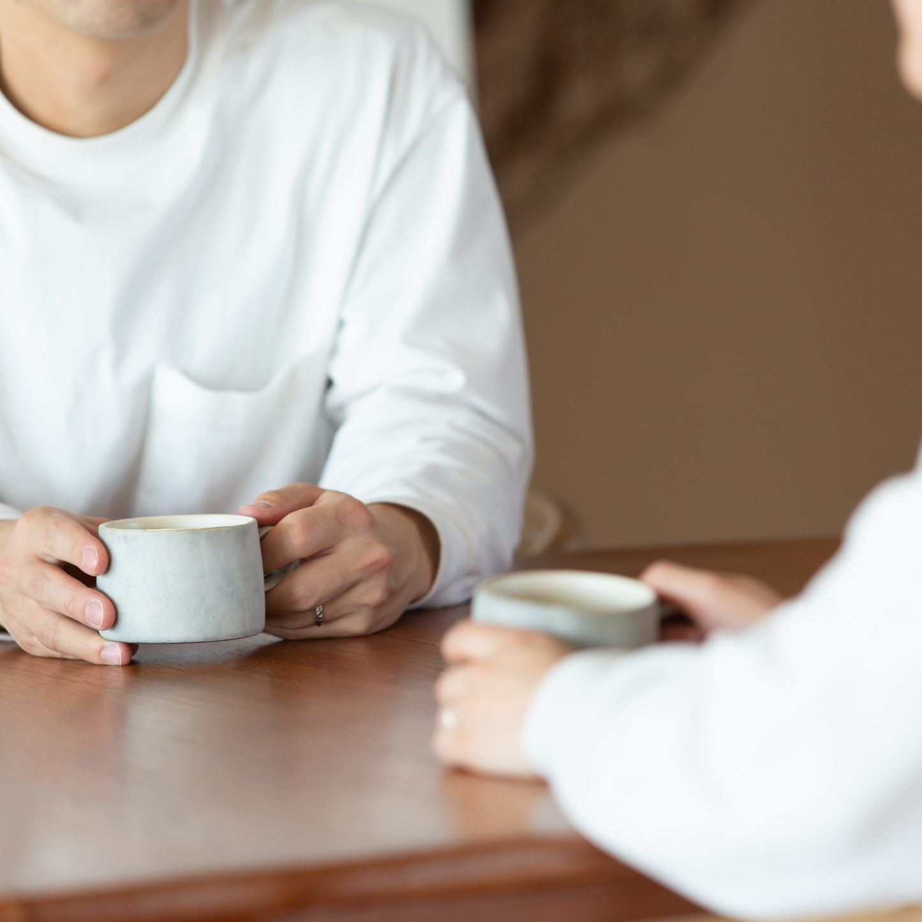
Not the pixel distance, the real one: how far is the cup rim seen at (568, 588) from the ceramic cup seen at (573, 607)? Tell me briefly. Around 1.9 in, point to point.
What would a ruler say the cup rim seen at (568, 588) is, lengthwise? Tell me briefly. Best guess, 3.7 in.
